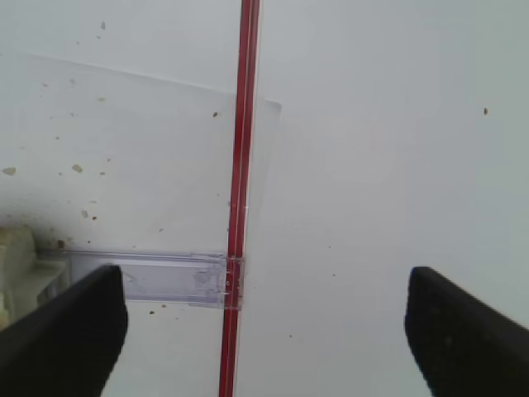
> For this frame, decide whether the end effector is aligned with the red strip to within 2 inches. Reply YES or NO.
NO
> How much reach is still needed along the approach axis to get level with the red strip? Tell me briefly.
Looks like 5.2 inches.
